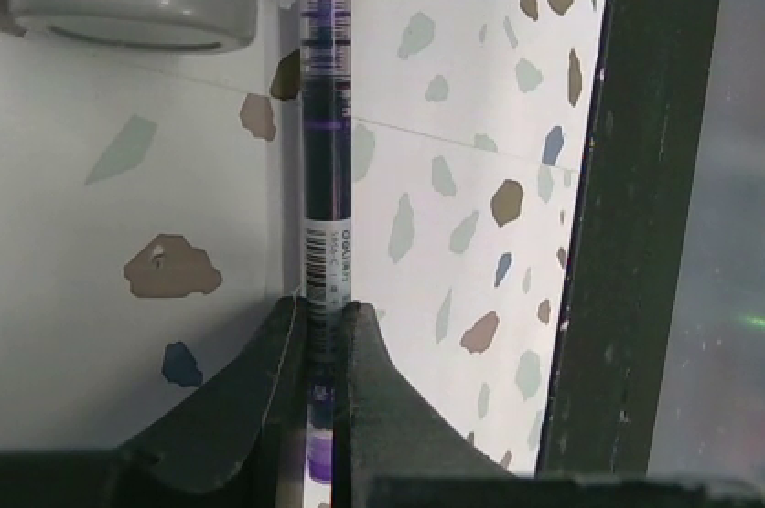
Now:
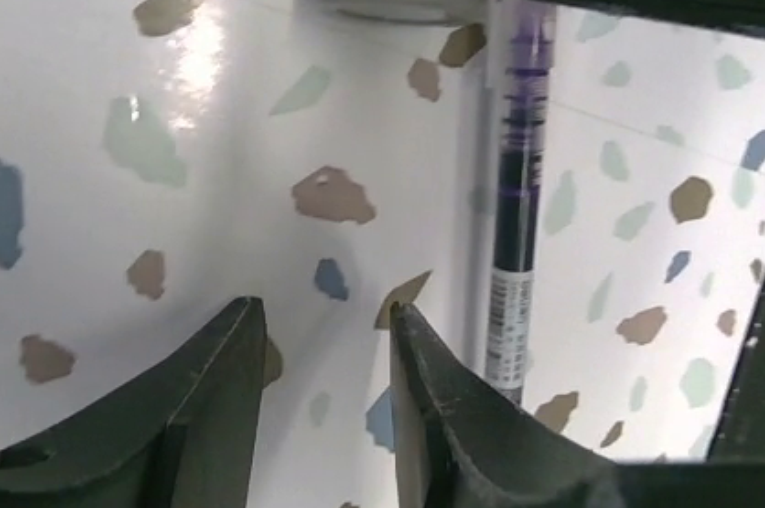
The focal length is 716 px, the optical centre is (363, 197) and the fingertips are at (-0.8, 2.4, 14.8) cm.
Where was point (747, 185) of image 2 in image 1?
[548, 180]
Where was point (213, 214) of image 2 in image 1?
[27, 323]
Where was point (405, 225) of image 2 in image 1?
[253, 285]
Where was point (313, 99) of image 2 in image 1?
[138, 157]
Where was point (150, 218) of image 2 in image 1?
out of view
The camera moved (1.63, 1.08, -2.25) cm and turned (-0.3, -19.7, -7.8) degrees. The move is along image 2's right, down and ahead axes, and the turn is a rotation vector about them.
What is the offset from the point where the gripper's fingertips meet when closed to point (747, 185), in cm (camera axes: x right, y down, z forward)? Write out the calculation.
Same point in image 1: (548, 180)
Lens distortion: small
Without the rotation = (548, 180) rotated by (0.3, 19.7, 7.8) degrees = (850, 221)
Disparity in x = 850 - 747 = 103 px
Pixels from centre = 850 - 363 = 487 px
Depth = (focal length * move right - pixels from centre * move ahead) / disparity = (716 * 1.63 - 487 * (-2.25)) / 103 = (1167.08 - (-1095.75)) / 103 = 2262.83 / 103 = 22.0 cm
Right of the camera = (x - centre x) * depth / focal length = (747 - 363) * 22.0 / 716 = 11.8 cm
Down from the camera = (y - centre y) * depth / focal length = (185 - 197) * 22.0 / 716 = -0.4 cm
Offset = (right, down, depth) - fingertips = (11.8, -0.4, 22.0) - (-0.8, 2.4, 14.8) = (12.6, -2.8, 7.2) cm
Between the fingers? no
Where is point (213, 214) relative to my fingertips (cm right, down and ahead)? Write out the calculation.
Same point in image 1: (27, 323)
Lens distortion: small
Without the rotation = (27, 323) rotated by (0.3, 19.7, 7.8) degrees = (282, 281)
Disparity in x = 282 - 213 = 69 px
Pixels from centre = 282 - 363 = -81 px
Depth = (focal length * move right - pixels from centre * move ahead) / disparity = (716 * 1.63 - (-81) * (-2.25)) / 69 = (1167.08 - 182.25) / 69 = 984.83 / 69 = 14.3 cm
Right of the camera = (x - centre x) * depth / focal length = (213 - 363) * 14.3 / 716 = -3.0 cm
Down from the camera = (y - centre y) * depth / focal length = (214 - 197) * 14.3 / 716 = 0.3 cm
Offset = (right, down, depth) - fingertips = (-3.0, 0.3, 14.3) - (-0.8, 2.4, 14.8) = (-2.2, -2.1, -0.5) cm
Between the fingers? maybe
